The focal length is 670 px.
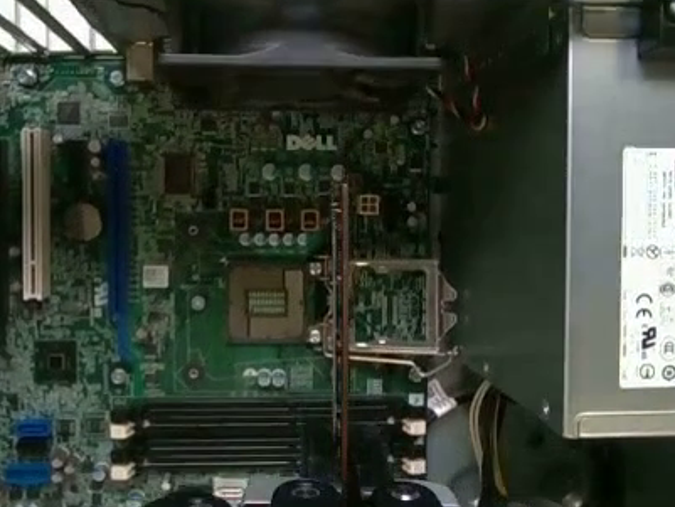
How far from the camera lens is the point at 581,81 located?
0.216m

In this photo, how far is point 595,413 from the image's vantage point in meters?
0.223

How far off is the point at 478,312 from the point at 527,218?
0.071m

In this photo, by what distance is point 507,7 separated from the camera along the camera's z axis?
216mm

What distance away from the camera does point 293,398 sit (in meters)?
0.356

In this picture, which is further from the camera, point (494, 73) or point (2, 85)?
point (2, 85)

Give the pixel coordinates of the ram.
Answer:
[342,315]

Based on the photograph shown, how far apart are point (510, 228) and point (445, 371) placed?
131 millimetres

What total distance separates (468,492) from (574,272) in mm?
205

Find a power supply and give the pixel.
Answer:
(670, 265)

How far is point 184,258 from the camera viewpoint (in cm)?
34.6

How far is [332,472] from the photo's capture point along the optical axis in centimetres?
12.9

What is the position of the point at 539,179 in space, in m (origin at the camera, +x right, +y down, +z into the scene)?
(0.071, -0.026, 0.238)

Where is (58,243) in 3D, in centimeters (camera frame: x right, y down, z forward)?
(-14.6, -0.5, 33.8)

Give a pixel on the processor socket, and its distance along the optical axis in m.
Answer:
(265, 305), 0.352 m

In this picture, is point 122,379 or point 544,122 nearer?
point 544,122

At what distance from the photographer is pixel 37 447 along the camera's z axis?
33.8 centimetres

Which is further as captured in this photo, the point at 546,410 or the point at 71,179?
the point at 71,179

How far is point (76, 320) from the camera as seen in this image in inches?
13.47

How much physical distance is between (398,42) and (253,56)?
0.154 ft
